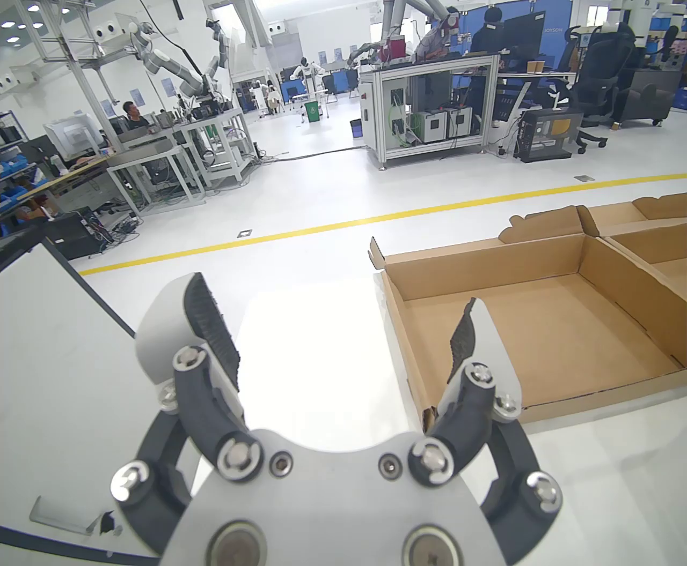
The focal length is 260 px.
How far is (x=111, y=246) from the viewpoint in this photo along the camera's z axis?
2671mm

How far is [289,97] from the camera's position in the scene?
6.170 m

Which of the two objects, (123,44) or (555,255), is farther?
(123,44)

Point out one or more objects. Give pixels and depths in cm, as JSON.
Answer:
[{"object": "green bin", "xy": [311, 111], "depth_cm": 578.7}]

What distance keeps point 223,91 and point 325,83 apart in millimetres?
3064

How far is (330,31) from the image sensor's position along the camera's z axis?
477.4 cm

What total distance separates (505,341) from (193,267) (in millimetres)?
2192

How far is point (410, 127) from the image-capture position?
2.897 meters

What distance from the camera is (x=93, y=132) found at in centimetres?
304.6

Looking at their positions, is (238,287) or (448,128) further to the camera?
(448,128)

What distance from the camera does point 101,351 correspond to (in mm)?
442

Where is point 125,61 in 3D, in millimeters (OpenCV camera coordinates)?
(-3019, -3244, 3330)

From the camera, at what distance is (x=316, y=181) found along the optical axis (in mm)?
2956

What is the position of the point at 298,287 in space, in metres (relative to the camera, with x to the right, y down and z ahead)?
(-0.068, 0.002, 0.486)

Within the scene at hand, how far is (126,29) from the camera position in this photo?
100.07 inches

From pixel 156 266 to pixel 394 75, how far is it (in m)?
2.861

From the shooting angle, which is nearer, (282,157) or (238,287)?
(238,287)

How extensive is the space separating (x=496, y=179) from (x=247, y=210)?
2.427 metres
